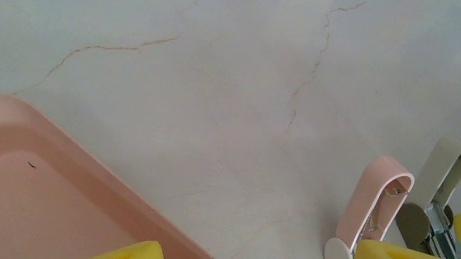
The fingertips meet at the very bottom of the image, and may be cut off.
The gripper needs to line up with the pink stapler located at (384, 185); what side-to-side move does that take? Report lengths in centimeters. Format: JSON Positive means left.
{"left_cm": -6.2}
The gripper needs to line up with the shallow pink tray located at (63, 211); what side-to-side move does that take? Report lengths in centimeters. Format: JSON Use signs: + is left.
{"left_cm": 9.9}
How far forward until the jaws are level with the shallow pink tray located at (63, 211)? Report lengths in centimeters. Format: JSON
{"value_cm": 6.1}
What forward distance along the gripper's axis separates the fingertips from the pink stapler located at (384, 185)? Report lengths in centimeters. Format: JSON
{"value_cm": 6.5}
